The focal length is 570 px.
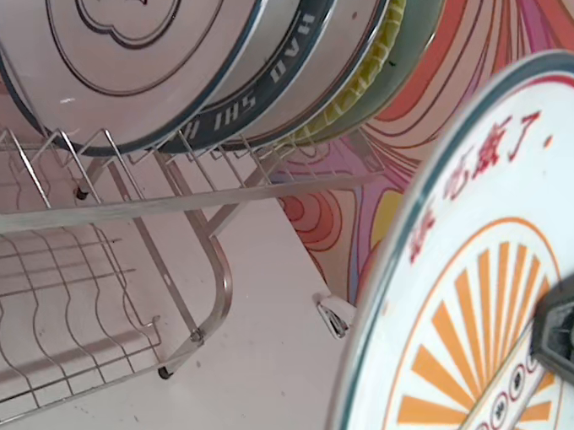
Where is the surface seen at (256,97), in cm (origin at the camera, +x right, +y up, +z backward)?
(-1.8, 5.6, -30.4)

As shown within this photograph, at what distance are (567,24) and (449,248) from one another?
0.720 meters

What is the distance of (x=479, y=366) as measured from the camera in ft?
0.533

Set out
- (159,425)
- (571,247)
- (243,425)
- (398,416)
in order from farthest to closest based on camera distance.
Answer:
(243,425) > (159,425) > (571,247) > (398,416)

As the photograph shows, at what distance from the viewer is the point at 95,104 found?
30.3cm

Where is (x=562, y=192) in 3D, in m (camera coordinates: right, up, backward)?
(0.080, 0.005, -0.179)

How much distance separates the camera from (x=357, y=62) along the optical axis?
32.3 cm

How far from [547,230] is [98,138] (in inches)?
8.26

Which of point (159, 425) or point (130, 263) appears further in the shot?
point (130, 263)

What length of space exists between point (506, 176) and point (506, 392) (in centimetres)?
6.5

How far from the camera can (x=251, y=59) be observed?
308 millimetres

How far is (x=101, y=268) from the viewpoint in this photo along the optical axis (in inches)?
24.59

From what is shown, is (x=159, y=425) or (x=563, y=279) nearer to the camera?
(x=563, y=279)

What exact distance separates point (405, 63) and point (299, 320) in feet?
1.594

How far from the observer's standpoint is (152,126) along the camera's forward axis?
10.77 inches

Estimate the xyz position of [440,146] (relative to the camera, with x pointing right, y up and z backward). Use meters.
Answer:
(0.029, 0.012, -0.115)

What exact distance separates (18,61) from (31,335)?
0.959ft

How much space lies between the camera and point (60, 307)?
55.9 cm

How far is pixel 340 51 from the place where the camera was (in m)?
0.332

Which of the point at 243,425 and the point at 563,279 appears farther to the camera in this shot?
the point at 243,425

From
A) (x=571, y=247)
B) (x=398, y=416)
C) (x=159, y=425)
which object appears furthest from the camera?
(x=159, y=425)

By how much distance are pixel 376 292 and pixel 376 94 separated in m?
0.300

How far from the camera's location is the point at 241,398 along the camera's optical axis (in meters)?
0.651
